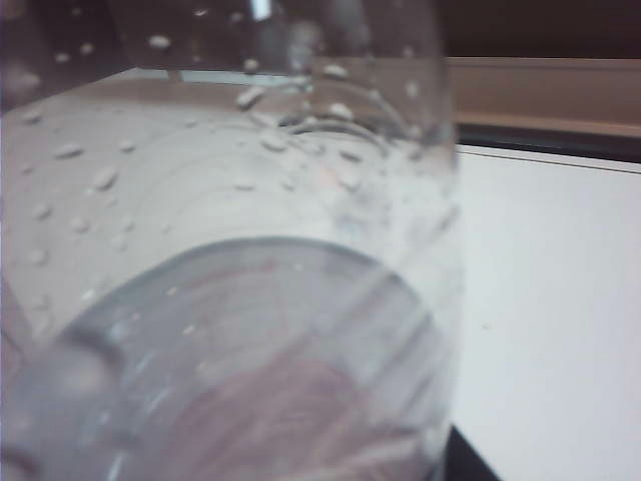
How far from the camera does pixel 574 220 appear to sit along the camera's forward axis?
0.299 meters

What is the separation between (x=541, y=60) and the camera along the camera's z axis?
1.439 feet

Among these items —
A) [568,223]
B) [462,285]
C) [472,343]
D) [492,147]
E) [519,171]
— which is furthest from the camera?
[492,147]

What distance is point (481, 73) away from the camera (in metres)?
0.472

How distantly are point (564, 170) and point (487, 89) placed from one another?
0.516ft

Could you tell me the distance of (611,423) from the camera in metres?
0.180

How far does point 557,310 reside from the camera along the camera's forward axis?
23.5 centimetres

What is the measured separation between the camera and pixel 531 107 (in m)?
0.463

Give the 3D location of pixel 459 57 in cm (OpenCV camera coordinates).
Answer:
(13.9, -19.0, 47.8)

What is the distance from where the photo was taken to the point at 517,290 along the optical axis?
25.1cm

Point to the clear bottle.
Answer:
(250, 251)

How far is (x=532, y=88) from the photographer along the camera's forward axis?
0.454 meters

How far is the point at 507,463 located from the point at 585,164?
0.901 ft

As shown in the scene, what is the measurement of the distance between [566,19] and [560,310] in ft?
1.086

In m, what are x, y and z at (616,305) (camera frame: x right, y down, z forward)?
(0.147, 0.034, 0.233)

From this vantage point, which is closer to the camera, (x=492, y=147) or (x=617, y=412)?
(x=617, y=412)

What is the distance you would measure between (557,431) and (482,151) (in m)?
0.276

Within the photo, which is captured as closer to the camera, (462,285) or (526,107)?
(462,285)
